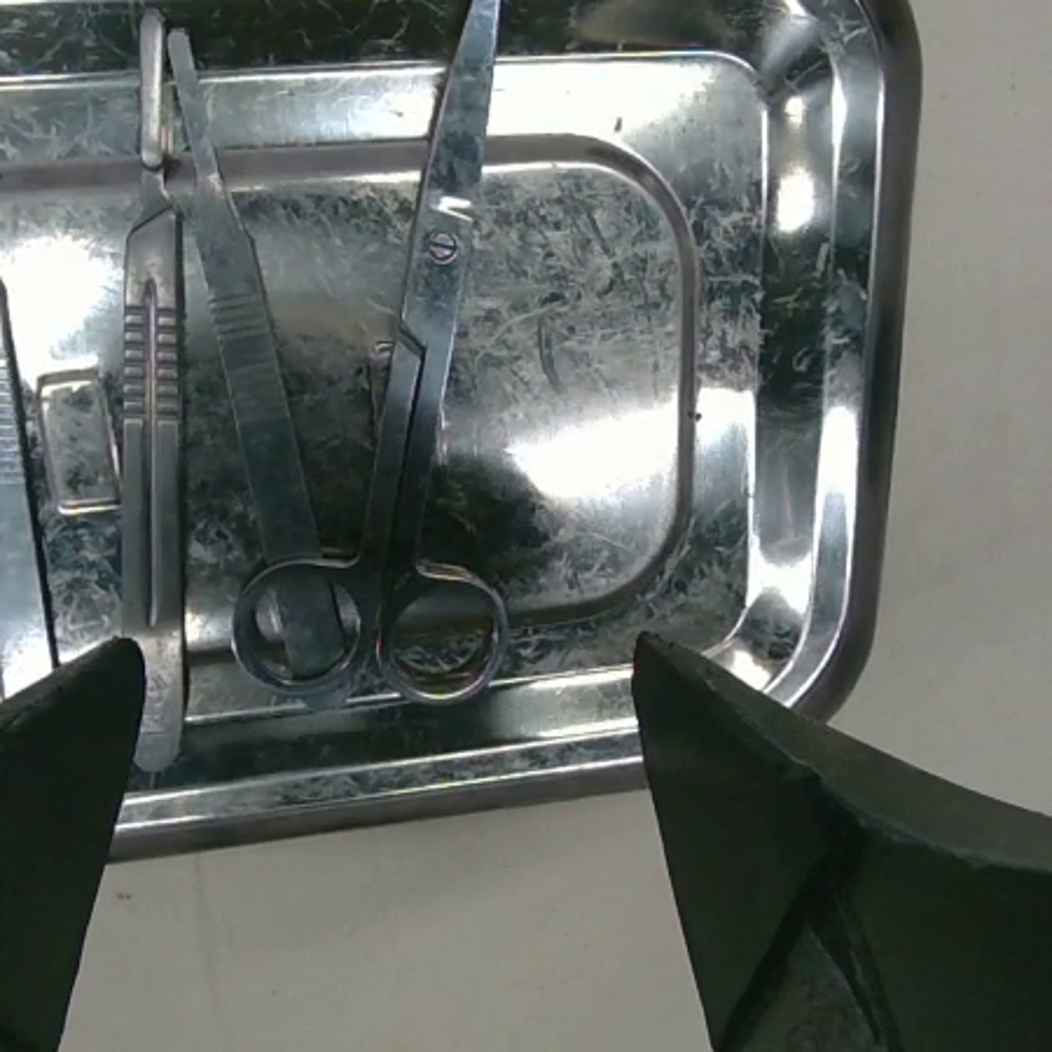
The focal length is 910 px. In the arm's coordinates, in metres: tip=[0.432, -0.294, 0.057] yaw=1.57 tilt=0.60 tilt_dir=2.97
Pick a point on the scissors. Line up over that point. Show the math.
Scissors: pixel (386, 578)
Spot straight below the gripper: (377, 582)
Gap right in the picture ≈ 0.002 m
Gap up in the picture ≈ 0.001 m
Picture right, in the arm's axes = (cos(yaw), sin(yaw)) = (cos(1.57), sin(1.57)) = (0.001, 1.000)
Picture up, in the arm's axes = (-sin(yaw), cos(yaw)) = (-1.000, 0.001)
Move = gap right × picture right + gap up × picture up = 0.002 × (0.001, 1.000) + 0.001 × (-1.000, 0.001) = (-0.001, 0.002) m
Goal = tip + move = (0.432, -0.294) + (-0.001, 0.002) = (0.431, -0.292) m
Length of the move = √((-0.001)² + 0.002²) = 0.002 m
Lined up to begin with (within 0.02 m)? 0.002 < 0.02, so yes
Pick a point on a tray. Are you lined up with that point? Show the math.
Tray: pixel (667, 450)
Spot straight below the gripper: (377, 582)
Gap right in the picture ≈ 0.058 m
Gap up in the picture ≈ 0.026 m
Picture right, in the arm's axes = (cos(yaw), sin(yaw)) = (cos(1.57), sin(1.57)) = (0.001, 1.000)
Picture up, in the arm's axes = (-sin(yaw), cos(yaw)) = (-1.000, 0.001)
Move = gap right × picture right + gap up × picture up = 0.058 × (0.001, 1.000) + 0.026 × (-1.000, 0.001) = (-0.026, 0.058) m
Goal = tip + move = (0.432, -0.294) + (-0.026, 0.058) = (0.406, -0.236) m
Length of the move = √((-0.026)² + 0.058²) = 0.064 m
Lined up (within 0.02 m)? 0.064 ≥ 0.02, so no
